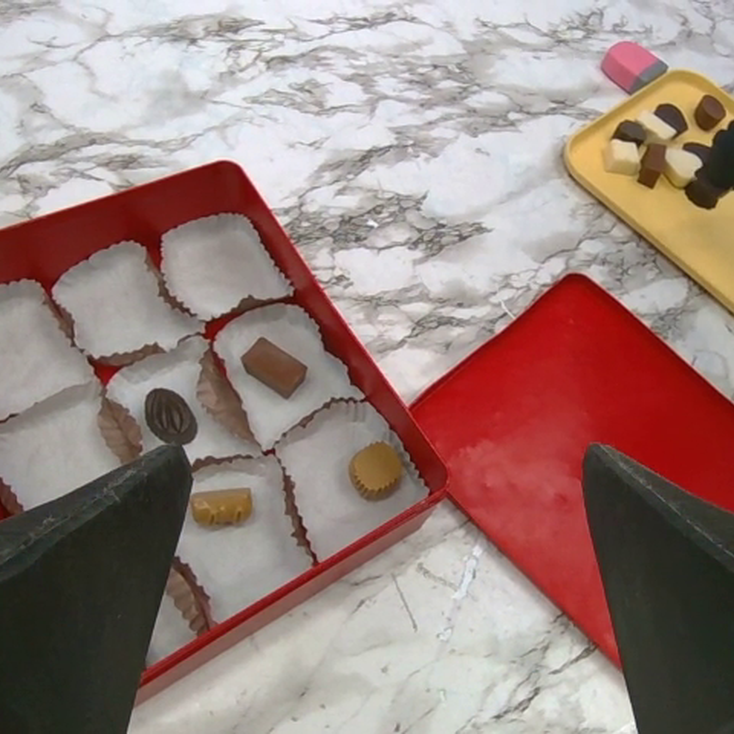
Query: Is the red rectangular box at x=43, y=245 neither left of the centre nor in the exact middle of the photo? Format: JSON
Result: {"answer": "no"}
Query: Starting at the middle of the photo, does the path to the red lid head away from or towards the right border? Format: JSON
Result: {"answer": "towards"}
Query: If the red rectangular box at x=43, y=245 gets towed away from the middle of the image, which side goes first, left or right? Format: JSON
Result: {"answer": "left"}
